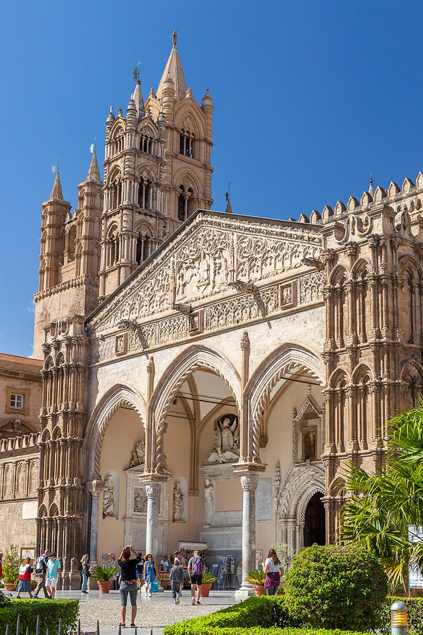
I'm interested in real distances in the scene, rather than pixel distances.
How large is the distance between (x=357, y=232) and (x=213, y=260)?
690cm

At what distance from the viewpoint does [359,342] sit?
2136 centimetres

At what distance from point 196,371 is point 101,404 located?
12.5 feet

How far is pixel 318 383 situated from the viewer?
28.2 m

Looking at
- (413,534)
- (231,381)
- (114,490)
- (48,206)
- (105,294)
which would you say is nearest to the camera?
(413,534)

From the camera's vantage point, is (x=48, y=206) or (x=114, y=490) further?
(x=48, y=206)

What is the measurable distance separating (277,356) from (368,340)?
13.4ft

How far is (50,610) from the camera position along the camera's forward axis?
1162 cm

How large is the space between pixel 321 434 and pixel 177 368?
5.33 m

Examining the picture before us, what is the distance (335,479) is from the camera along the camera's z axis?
2094 cm

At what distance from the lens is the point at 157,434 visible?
2844 centimetres

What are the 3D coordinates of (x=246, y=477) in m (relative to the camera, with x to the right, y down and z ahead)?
(1.02, 4.66, 24.56)

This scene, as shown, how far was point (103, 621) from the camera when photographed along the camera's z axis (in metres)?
16.9

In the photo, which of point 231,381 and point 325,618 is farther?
point 231,381

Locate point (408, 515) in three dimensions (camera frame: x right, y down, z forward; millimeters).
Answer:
(3466, 3487, 14875)

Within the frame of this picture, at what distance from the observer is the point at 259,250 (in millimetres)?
26047

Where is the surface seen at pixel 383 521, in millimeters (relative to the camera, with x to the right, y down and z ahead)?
(3204, 3794, 15672)

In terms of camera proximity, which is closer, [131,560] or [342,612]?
[342,612]

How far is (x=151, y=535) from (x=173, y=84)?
3020cm

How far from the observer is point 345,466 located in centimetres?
2092

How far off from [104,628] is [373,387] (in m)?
8.80

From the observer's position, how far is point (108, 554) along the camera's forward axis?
104 ft

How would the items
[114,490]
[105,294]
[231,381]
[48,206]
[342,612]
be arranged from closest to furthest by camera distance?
[342,612] < [231,381] < [114,490] < [105,294] < [48,206]
